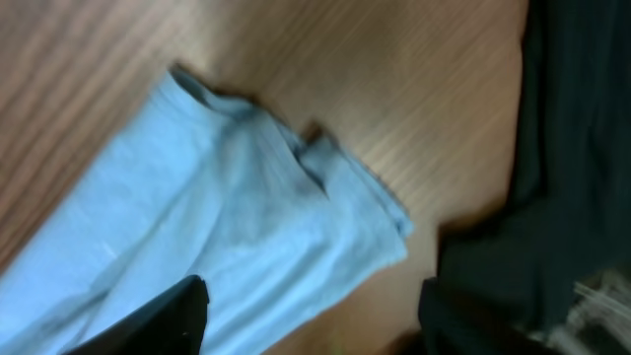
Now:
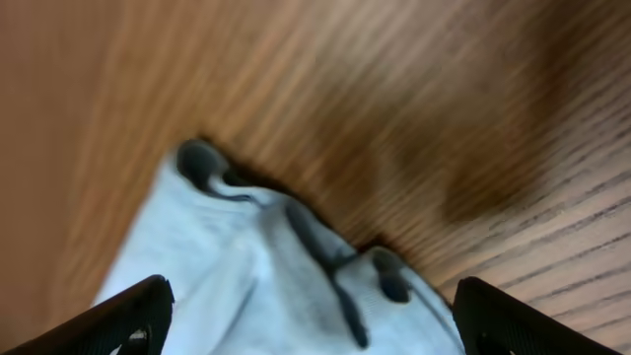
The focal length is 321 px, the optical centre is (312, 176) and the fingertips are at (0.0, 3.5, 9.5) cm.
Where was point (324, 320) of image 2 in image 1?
[301, 188]
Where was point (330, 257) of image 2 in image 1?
[289, 150]
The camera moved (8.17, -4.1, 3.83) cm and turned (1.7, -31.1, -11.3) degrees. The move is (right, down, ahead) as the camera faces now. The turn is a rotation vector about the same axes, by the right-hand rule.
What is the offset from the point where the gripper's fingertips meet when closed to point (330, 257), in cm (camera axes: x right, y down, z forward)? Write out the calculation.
Match in image 1: (289, 150)
Lens distortion: small
Without the rotation = (289, 150) rotated by (-1.7, 31.1, 11.3) degrees = (480, 172)
Parallax in x = 480 − 330 = 150 px
Pixels from centre = 480 − 312 = 168 px
Depth = (focal length × move right − pixels from centre × move ahead) ÷ parallax = (321 × 8.17 − 168 × 3.83) ÷ 150 = (2622.57 − 643.44) ÷ 150 = 1979.13 ÷ 150 = 13.2 cm
Right of the camera = (x − centre x) × depth ÷ focal length = (330 − 312) × 13.2 ÷ 321 = 0.7 cm
Down from the camera = (y − centre y) × depth ÷ focal length = (257 − 176) × 13.2 ÷ 321 = 3.3 cm
Offset = (right, down, depth) − fingertips = (0.7, 3.3, 13.2) − (0.0, 3.5, 9.5) = (0.7, -0.2, 3.7) cm
Is that point where the fingertips would close? no
